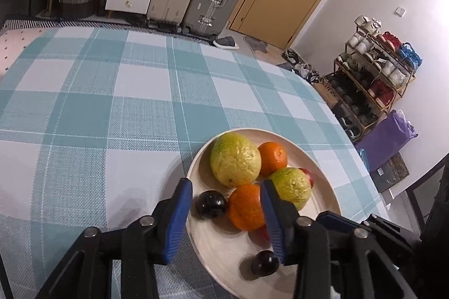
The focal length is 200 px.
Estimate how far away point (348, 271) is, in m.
0.052
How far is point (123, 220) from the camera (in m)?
0.131
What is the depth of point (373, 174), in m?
1.259
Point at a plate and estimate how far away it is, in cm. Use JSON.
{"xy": [225, 250], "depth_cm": 14.8}
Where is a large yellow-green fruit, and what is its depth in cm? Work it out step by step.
Location: (236, 162)
Edge pixels: (228, 186), (242, 135)
Size in the image = sqrt((242 - 228)^2 + (186 - 135)^2) = 53 px
Physical size: about 4.7 cm
Depth = focal length * physical size / size in the image = 200 * 4.7 / 53 = 17.7 cm
